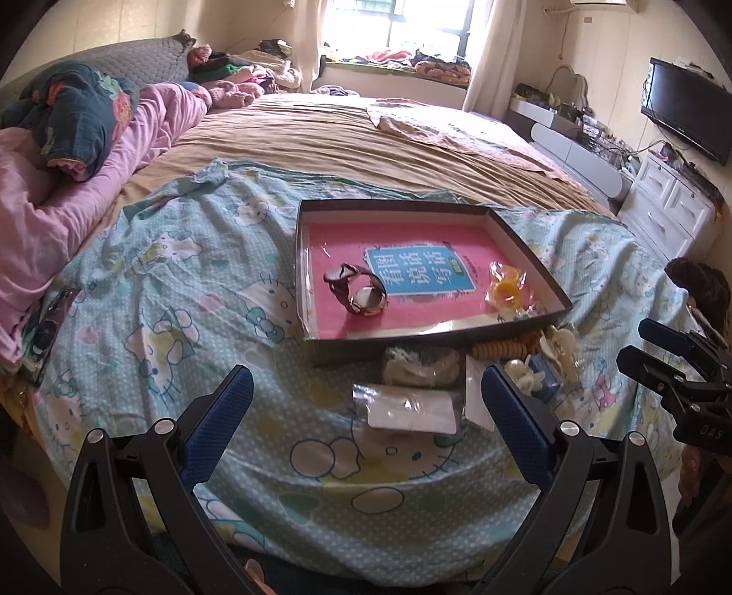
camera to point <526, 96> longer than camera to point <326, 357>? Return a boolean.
True
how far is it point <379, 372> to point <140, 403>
213mm
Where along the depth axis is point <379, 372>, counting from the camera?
233mm
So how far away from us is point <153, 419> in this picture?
160mm
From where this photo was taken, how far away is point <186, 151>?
628mm
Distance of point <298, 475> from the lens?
165mm
